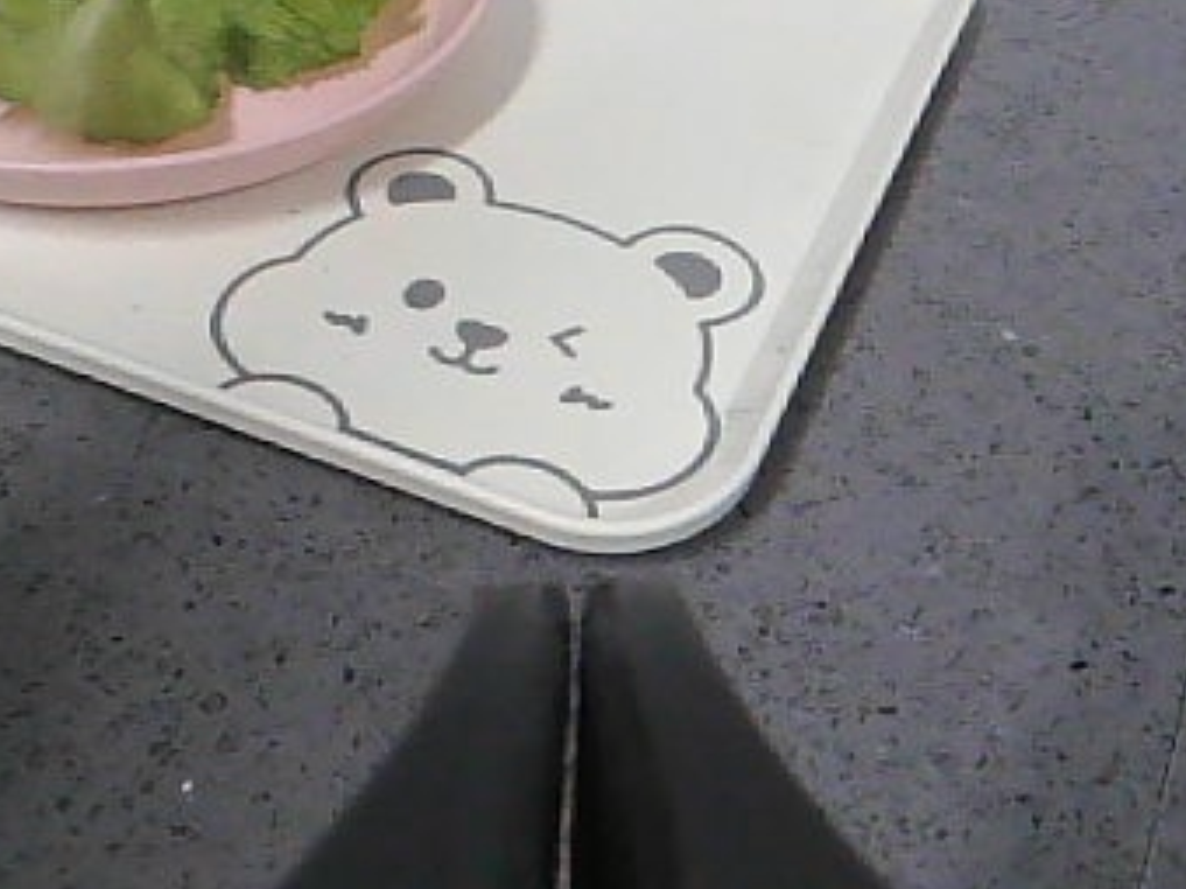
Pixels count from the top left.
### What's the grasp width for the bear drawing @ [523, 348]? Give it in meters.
0.106 meters

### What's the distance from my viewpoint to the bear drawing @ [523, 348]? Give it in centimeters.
38.6 centimeters

